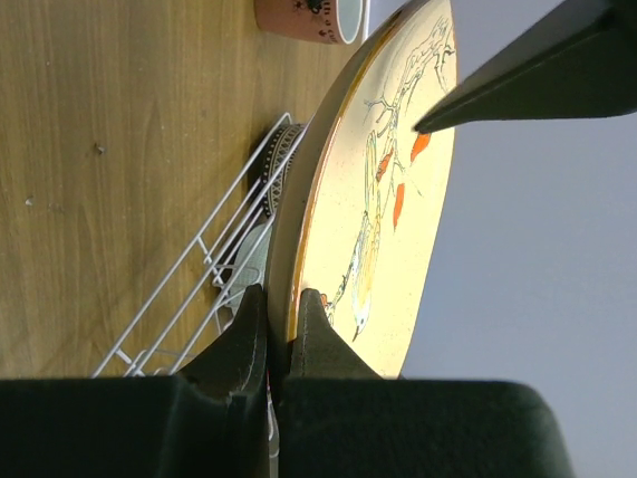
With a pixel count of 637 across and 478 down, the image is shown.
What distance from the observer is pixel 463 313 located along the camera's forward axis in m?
0.76

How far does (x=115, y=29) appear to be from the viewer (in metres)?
0.27

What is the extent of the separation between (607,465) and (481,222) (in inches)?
17.56

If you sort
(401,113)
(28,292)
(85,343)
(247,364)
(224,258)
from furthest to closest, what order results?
1. (224,258)
2. (85,343)
3. (28,292)
4. (401,113)
5. (247,364)

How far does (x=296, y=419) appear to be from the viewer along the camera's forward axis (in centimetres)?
3.1

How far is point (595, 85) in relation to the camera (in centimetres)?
10.3

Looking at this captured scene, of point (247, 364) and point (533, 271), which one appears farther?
point (533, 271)

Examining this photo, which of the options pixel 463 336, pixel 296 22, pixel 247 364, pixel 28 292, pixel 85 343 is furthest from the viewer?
pixel 463 336

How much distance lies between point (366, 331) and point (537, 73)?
0.14 meters

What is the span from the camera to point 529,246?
27.46 inches

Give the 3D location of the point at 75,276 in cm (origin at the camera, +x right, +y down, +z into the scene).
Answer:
(-15.8, 2.4, 27.9)

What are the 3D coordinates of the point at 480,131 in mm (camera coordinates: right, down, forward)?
(253, -169, 690)

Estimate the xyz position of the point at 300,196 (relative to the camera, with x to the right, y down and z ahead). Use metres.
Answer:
(-0.004, -0.010, 0.104)

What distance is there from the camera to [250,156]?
17.66 inches

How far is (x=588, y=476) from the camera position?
735 mm

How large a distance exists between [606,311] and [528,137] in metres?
0.29

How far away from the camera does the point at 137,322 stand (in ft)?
1.11

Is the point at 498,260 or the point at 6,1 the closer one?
the point at 6,1

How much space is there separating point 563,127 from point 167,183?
580 millimetres

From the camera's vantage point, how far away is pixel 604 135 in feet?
2.07

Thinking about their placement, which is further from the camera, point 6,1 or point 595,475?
point 595,475

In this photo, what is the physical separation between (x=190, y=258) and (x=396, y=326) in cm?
21.1
